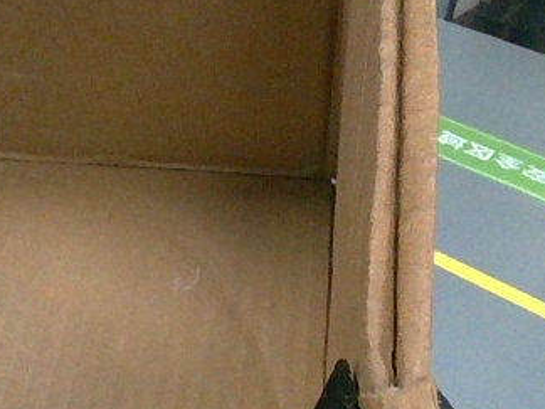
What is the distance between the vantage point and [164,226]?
29.0 centimetres

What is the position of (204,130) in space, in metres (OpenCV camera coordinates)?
(-0.027, -0.030, 0.276)

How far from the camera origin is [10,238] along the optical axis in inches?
11.45

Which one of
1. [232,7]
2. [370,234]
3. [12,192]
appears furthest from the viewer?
[12,192]

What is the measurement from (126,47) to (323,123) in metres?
0.077

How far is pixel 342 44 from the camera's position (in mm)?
217

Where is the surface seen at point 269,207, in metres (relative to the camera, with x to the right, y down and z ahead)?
(-0.001, 0.002, 0.291)

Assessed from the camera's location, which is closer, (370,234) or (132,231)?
(370,234)

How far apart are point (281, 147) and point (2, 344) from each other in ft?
0.439

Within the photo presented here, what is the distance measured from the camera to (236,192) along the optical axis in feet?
0.968

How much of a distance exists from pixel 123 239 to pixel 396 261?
21.9 centimetres

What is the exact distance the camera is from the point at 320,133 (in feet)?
0.878

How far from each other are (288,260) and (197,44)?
0.094 meters

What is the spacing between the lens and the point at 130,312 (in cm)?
27.0

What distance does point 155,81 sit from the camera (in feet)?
0.832

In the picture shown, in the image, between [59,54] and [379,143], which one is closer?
[379,143]

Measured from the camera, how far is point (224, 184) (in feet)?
0.976
